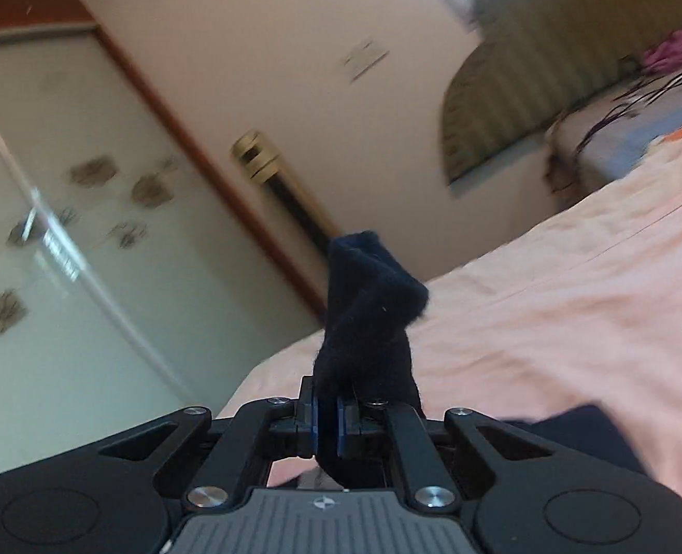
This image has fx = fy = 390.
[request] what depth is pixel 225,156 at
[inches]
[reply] Approx. 54.9 in.
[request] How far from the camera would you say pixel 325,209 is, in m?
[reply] Approx. 1.358 m.
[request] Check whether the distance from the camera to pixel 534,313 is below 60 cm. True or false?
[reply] True.
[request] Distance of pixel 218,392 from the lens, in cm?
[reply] Approx. 100.8 cm.
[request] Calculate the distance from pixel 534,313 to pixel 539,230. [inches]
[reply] Approx. 7.4 in.
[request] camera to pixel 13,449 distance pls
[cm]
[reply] Approx. 50.1 cm.
